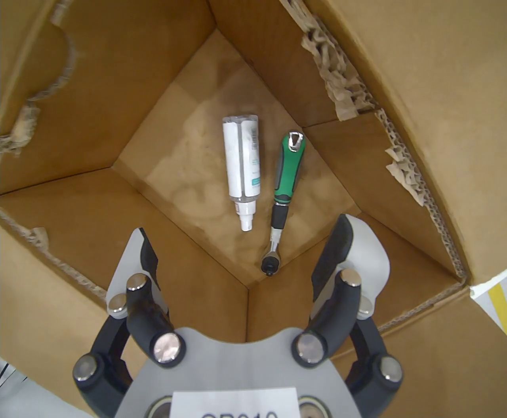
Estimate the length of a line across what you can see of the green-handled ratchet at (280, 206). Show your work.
Real size ~ 20.6 cm
Edges: (266, 274), (296, 131)
Size in the image = sqrt((296 - 266)**2 + (274 - 131)**2) = 146 px
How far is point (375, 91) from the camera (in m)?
0.09
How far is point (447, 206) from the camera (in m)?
0.11
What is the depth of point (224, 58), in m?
0.22
